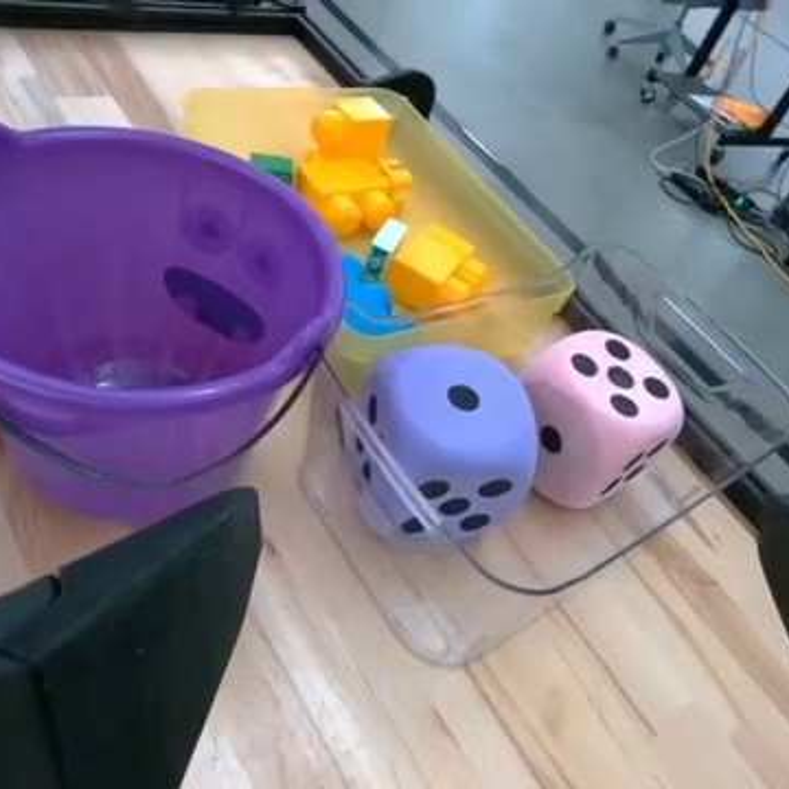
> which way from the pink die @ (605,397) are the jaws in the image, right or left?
left
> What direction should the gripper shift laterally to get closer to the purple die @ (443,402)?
left
